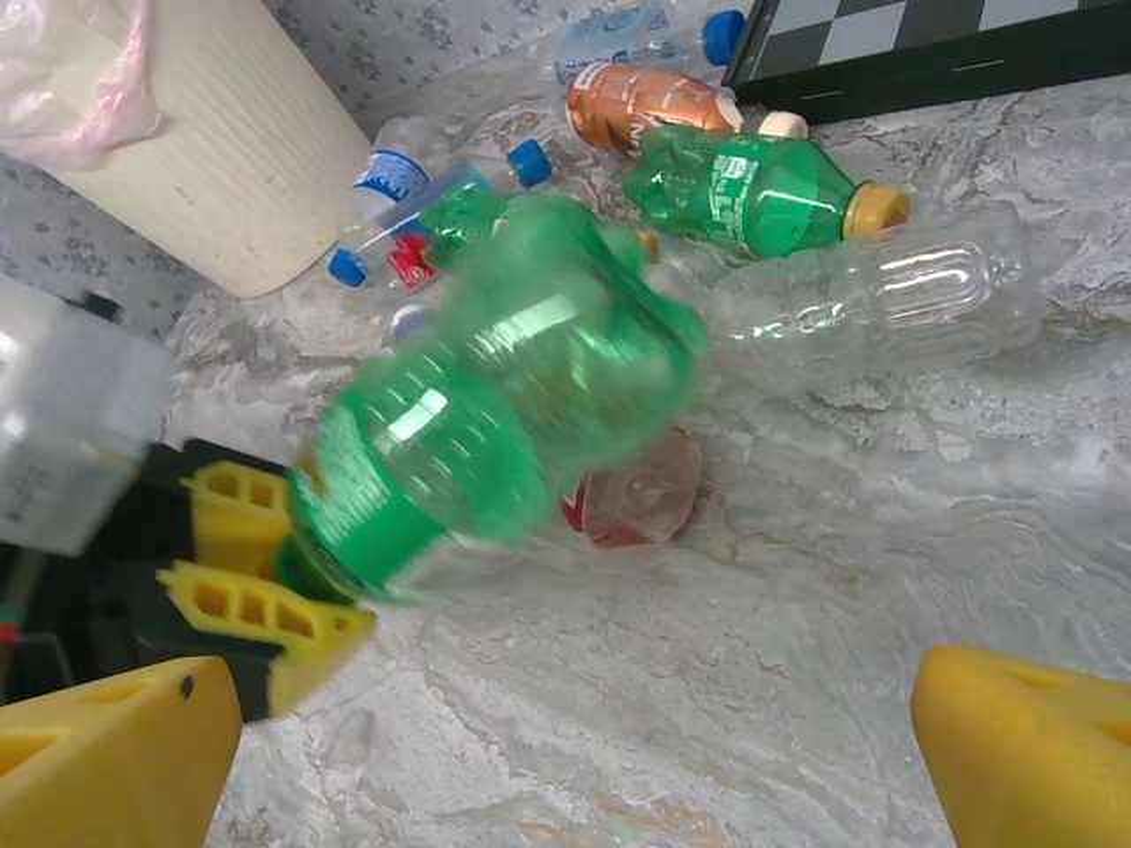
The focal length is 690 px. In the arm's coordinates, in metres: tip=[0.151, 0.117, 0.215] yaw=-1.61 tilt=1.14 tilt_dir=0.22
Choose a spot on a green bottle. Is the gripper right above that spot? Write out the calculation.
Green bottle: at (767, 195)
Going straight down, the gripper lands at: (868, 826)
Gap right in the picture ≈ 0.032 m (measured in the arm's xy plane; from this camera angle, the point appears left of the landing spot)
Gap up in the picture ≈ 0.263 m
Picture right, in the arm's axes = (cos(yaw), sin(yaw)) = (cos(-1.61), sin(-1.61)) = (-0.039, -0.999)
Picture up, in the arm's axes = (-sin(yaw), cos(yaw)) = (0.999, -0.039)
Move = gap right × picture right + gap up × picture up = 0.032 × (-0.039, -0.999) + 0.263 × (0.999, -0.039) = (0.261, -0.042) m
Goal = tip + move = (0.151, 0.117) + (0.261, -0.042) = (0.412, 0.075) m
Distance to move = √(0.261² + (-0.042)²) = 0.264 m
Lined up (within 0.02 m)? 0.264 ≥ 0.02, so no
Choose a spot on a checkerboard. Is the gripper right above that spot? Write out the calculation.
Checkerboard: at (796, 36)
Going straight down, the gripper lands at: (868, 826)
Gap right in the picture ≈ 0.073 m (measured in the arm's xy plane; from this camera angle, the point appears left of the landing spot)
Gap up in the picture ≈ 0.403 m
Picture right, in the arm's axes = (cos(yaw), sin(yaw)) = (cos(-1.61), sin(-1.61)) = (-0.039, -0.999)
Picture up, in the arm's axes = (-sin(yaw), cos(yaw)) = (0.999, -0.039)
Move = gap right × picture right + gap up × picture up = 0.073 × (-0.039, -0.999) + 0.403 × (0.999, -0.039) = (0.400, -0.089) m
Goal = tip + move = (0.151, 0.117) + (0.400, -0.089) = (0.551, 0.028) m
Distance to move = √(0.400² + (-0.089)²) = 0.410 m
Lined up (within 0.02 m)? 0.410 ≥ 0.02, so no
